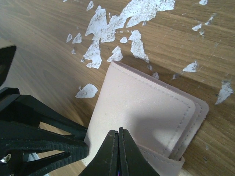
- Calculate the distance from the card holder @ [147, 106] to the spot at pixel [129, 137]. Roughly is fine.
- It comes to 28 millimeters.
- Calculate the distance from the spot at pixel [5, 153] to the spot at pixel [131, 149]. Roughly is fine.
- It comes to 102 millimeters.
- Calculate the distance from the spot at pixel [209, 102] to the spot at pixel [14, 60]. Roughly is fine.
- It comes to 348 millimeters.
